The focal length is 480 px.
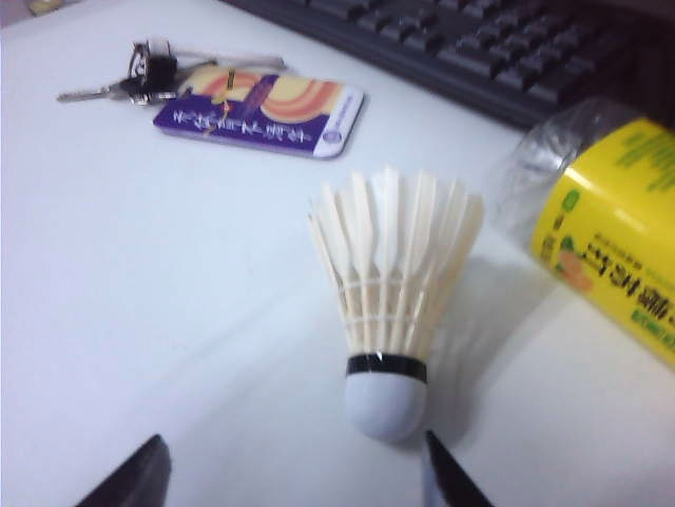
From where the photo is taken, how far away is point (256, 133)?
265 mm

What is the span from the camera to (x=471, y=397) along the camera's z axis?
16.9 centimetres

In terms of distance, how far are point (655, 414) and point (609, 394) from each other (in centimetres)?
1.5

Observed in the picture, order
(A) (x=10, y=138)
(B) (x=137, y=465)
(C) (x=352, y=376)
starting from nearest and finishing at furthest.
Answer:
(B) (x=137, y=465) < (C) (x=352, y=376) < (A) (x=10, y=138)

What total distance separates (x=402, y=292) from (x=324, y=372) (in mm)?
46

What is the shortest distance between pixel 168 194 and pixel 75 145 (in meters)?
0.076

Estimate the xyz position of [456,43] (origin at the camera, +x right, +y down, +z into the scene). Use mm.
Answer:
(65, -119, 276)

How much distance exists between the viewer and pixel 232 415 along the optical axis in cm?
16.8

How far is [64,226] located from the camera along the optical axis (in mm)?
232

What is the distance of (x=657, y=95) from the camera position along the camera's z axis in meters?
0.229

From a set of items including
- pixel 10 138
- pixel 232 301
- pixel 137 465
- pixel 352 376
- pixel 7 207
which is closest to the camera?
pixel 137 465

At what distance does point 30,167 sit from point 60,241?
0.219 ft

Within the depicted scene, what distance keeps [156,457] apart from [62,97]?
0.295m

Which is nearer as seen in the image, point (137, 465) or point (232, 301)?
point (137, 465)

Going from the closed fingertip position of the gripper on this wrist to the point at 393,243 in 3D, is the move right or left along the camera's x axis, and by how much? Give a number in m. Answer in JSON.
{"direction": "right", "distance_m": 0.026}

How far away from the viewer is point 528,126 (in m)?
0.247

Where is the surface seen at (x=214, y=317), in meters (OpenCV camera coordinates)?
(-0.052, 0.027, 0.195)

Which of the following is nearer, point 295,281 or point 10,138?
point 295,281

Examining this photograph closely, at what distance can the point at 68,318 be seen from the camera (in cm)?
19.8

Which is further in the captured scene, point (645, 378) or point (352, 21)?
point (352, 21)

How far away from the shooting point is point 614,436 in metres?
0.158

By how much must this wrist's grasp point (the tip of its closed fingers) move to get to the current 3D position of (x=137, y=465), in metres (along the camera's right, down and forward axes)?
(-0.026, -0.001, -0.014)

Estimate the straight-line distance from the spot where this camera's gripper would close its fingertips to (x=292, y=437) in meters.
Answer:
0.072

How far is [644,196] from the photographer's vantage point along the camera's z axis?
15.2 cm

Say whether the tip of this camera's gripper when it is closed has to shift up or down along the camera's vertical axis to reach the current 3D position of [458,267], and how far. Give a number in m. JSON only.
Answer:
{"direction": "up", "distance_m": 0.032}

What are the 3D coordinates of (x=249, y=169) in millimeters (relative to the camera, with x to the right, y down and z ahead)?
(-50, -44, 254)

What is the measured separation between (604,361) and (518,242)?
0.061 meters
